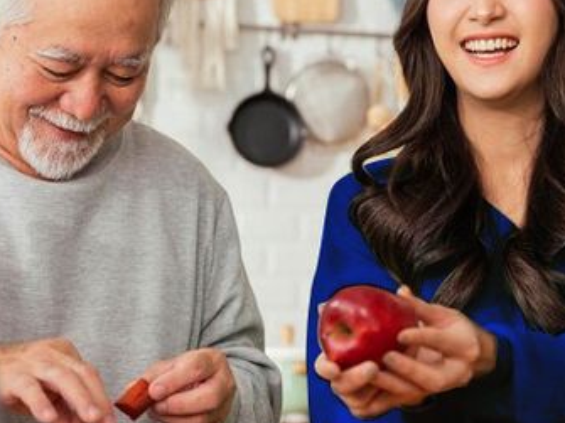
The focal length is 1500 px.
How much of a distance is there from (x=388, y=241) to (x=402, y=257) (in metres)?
0.03

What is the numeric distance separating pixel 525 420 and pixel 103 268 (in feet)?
1.97

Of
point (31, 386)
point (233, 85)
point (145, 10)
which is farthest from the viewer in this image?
point (233, 85)

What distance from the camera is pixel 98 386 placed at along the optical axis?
1.62 metres

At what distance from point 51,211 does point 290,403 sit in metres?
2.01

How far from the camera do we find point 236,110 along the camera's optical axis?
14.5ft

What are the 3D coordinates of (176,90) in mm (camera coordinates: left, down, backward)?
(313, -357, -4387)

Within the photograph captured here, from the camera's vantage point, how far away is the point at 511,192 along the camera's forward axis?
7.10 ft

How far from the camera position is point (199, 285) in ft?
6.97

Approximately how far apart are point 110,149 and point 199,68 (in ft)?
7.53

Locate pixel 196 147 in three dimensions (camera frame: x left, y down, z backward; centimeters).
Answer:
(25, -19, -440)

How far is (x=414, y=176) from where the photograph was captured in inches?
85.2

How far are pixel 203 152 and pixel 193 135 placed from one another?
0.19 feet

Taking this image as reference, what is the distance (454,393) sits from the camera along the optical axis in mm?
1852

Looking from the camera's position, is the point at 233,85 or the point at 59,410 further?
the point at 233,85

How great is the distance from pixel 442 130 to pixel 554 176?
193 mm

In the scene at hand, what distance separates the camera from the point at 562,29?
213 cm

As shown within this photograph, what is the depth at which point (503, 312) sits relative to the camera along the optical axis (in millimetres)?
2030

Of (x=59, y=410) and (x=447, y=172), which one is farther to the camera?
(x=447, y=172)

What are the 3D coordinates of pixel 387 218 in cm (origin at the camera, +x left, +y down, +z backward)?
(-15, 1, -212)

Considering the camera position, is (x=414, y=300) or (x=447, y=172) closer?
(x=414, y=300)

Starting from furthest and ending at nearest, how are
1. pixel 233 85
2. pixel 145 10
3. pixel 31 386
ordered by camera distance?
pixel 233 85 > pixel 145 10 > pixel 31 386

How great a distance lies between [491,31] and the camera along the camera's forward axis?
6.81 feet
